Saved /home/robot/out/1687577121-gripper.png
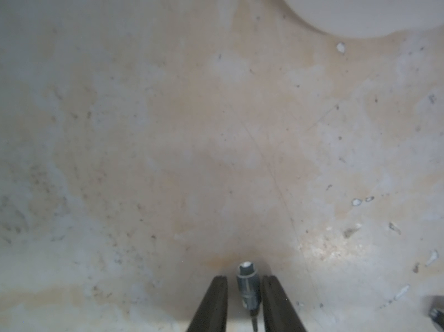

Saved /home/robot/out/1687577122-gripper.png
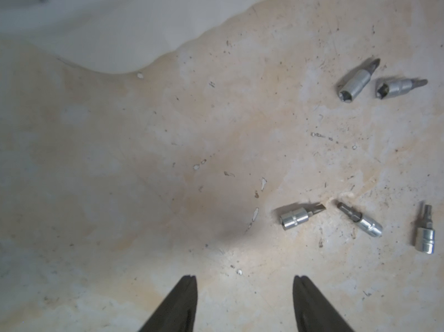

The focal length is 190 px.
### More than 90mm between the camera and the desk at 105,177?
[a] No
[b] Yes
b

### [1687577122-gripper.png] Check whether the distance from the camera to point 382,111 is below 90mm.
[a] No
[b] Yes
a

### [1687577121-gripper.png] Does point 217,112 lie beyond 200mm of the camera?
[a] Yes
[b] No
b

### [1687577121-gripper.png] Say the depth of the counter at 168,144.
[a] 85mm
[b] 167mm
a

